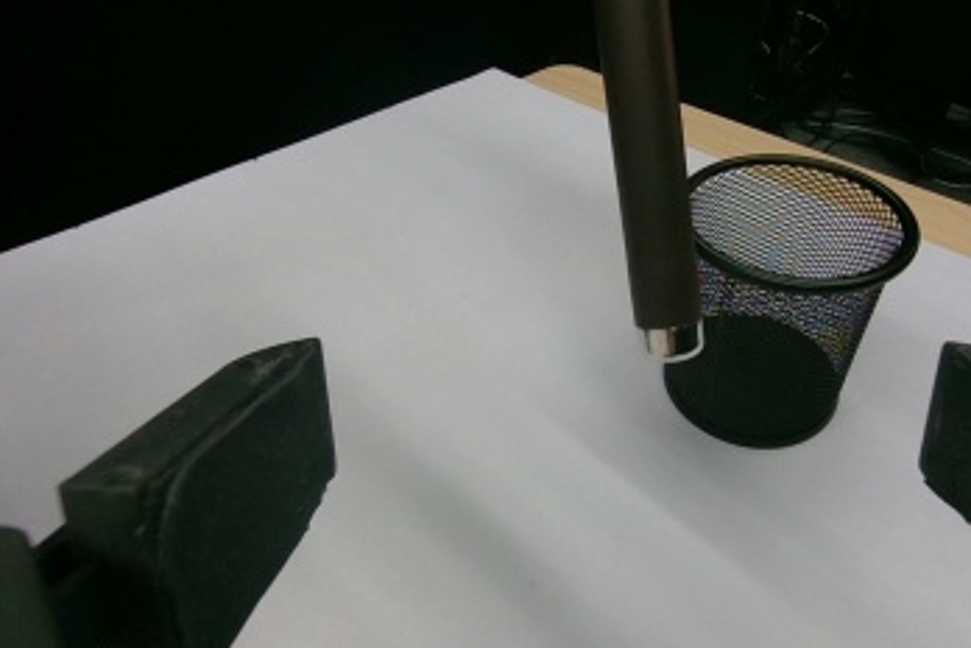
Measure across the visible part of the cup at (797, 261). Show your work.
Physical size ≈ 12.3 cm
Edge pixels: (773, 444), (811, 161)
Size in pixels = √((811 − 773)² + (444 − 161)²) = 286 px
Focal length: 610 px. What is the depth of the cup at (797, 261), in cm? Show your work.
Distance = focal length × physical size / size in pixels = 610 × 12.3 / 286 = 26.2 cm
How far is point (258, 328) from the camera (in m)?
0.336
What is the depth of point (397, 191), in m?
0.433
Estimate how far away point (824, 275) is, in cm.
28.2
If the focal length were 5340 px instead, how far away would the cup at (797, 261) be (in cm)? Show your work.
Distance = focal length × physical size / size in pixels = 5340 × 12.3 / 286 = 229.7 cm
